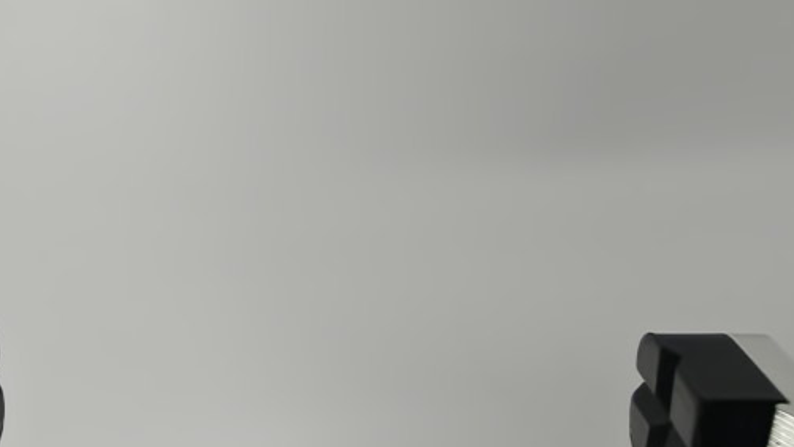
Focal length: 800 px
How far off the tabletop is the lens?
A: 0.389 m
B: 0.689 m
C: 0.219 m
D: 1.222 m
A
